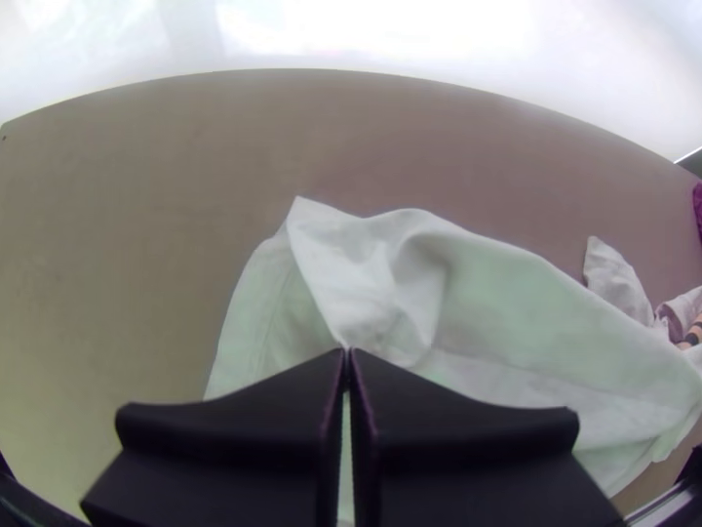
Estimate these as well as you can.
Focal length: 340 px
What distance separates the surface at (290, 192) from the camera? Approximately 24.0 cm
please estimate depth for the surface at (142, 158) Approximately 22.9 cm
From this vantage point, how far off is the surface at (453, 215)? Approximately 25.6 cm
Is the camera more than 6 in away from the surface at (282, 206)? Yep
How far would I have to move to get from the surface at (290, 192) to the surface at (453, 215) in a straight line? Approximately 12.8 cm
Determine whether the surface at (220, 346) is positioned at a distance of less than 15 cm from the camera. Nope
